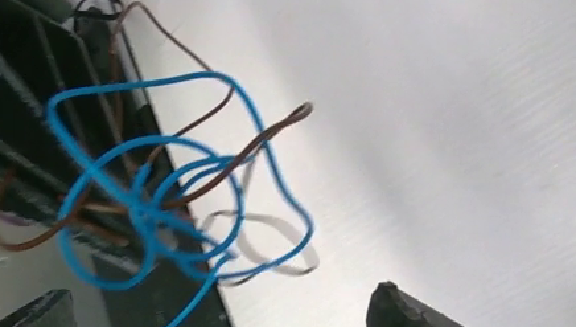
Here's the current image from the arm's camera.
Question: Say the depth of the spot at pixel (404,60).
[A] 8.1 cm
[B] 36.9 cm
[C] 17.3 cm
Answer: B

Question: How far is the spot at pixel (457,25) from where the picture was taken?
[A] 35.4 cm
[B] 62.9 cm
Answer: A

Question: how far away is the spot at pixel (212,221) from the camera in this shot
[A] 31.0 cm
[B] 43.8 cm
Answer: B

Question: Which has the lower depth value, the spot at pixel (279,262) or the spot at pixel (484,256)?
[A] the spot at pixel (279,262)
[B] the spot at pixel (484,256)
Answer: B

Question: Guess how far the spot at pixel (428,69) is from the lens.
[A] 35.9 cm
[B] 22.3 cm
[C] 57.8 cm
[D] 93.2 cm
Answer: A

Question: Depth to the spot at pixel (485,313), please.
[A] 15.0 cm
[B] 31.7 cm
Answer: B

